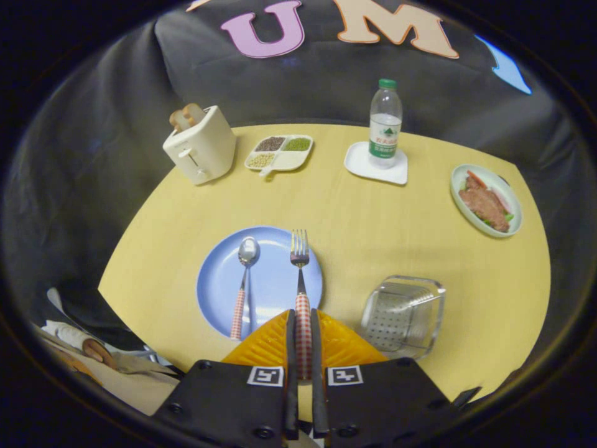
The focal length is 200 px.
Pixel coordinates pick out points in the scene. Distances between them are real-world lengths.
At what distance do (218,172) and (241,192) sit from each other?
4.28 inches

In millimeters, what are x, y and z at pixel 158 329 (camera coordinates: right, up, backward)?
(-298, -248, -295)

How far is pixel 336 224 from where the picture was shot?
0.36 m

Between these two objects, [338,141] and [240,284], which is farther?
[338,141]

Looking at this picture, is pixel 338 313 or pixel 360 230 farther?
pixel 360 230

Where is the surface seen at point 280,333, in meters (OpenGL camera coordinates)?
(-0.011, -0.073, -0.103)

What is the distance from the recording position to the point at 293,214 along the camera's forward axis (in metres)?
0.39

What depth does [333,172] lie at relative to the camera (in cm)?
43.6

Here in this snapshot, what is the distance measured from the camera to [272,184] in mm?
452

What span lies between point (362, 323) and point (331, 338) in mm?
184

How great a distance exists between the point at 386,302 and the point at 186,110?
25.43 inches

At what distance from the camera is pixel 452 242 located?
28.4cm

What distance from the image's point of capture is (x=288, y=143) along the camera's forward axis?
0.52 m

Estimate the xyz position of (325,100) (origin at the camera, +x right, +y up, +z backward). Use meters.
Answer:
(0.084, 0.469, -0.550)

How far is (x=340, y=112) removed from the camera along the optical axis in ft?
1.89

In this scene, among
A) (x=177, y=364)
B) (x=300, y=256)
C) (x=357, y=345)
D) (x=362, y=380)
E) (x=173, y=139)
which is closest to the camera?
(x=362, y=380)

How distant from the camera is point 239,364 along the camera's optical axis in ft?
0.21

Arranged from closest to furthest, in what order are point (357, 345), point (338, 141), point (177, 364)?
1. point (357, 345)
2. point (177, 364)
3. point (338, 141)

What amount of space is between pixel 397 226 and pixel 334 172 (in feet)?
0.65

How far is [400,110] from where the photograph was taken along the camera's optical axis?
0.29 m

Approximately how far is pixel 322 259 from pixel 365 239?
0.08 m

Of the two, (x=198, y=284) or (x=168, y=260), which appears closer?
(x=198, y=284)

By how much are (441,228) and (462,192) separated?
0.349ft
